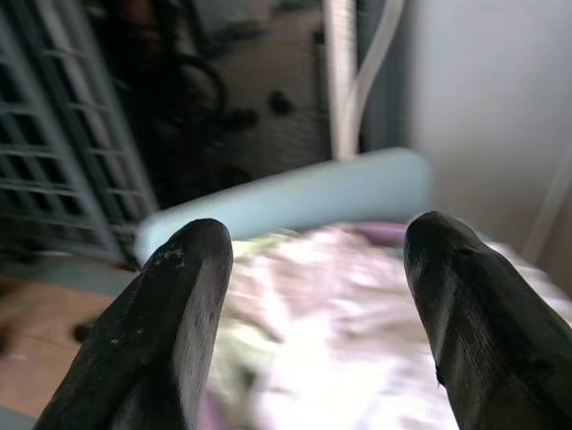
| the clothes at (343, 326) z-depth | 12.2 inches |
| the point at (193, 298) depth value | 2.7 inches |
| camera range to the point at (298, 229) | 17.6 inches |
